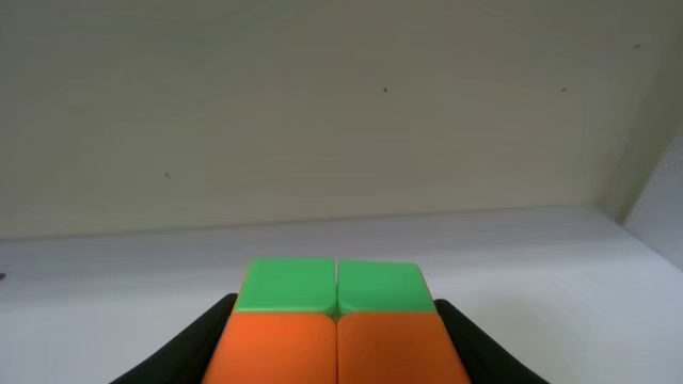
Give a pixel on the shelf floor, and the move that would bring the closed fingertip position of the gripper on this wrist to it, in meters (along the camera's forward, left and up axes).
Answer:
(534, 266), offset (0.144, -0.136, -0.019)

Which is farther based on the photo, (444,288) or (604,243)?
(604,243)

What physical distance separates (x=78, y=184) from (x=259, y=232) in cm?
12.5

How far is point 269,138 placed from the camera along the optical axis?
0.237 m

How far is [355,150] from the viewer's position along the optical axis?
252 millimetres

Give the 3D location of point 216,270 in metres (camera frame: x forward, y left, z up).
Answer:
(0.233, 0.082, -0.050)

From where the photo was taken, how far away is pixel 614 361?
0.181 metres

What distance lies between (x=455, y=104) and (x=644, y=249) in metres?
0.180

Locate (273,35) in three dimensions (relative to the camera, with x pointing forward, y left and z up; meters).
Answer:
(0.206, 0.039, 0.094)

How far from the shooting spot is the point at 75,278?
22.5cm

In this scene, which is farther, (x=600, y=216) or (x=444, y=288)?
(x=600, y=216)

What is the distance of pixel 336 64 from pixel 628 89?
0.735ft

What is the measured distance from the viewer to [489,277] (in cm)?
23.3

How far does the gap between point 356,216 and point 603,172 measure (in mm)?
218

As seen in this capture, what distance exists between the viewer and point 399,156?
260 mm

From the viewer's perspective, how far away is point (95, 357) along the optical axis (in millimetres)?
178

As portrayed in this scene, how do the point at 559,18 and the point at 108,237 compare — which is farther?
the point at 108,237

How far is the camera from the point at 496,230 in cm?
27.9
